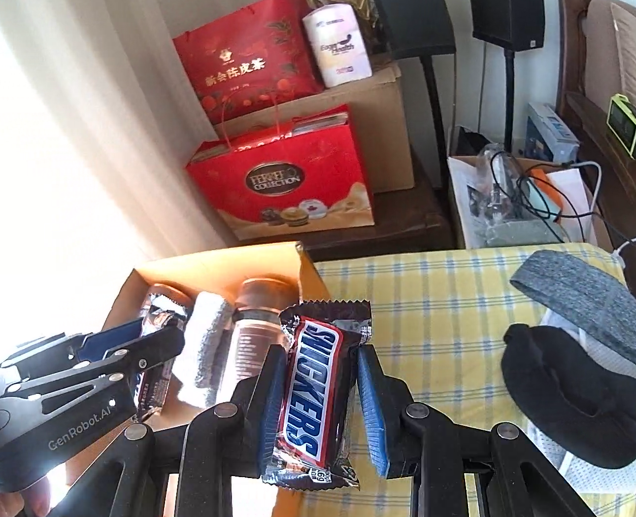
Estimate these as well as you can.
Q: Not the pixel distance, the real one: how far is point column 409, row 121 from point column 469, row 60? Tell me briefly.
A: ~26.7 cm
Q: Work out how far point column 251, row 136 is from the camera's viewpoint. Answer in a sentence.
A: Point column 251, row 136 sits about 51.5 cm away.
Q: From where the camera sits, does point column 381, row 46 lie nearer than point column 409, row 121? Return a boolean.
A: true
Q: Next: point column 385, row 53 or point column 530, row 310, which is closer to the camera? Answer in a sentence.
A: I'd say point column 530, row 310.
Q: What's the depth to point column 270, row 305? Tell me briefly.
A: Estimated at 26.5 cm.
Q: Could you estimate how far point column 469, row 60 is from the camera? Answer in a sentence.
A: It's 62.9 cm away.
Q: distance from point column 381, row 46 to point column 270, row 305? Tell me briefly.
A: Best guess: 64.7 cm.
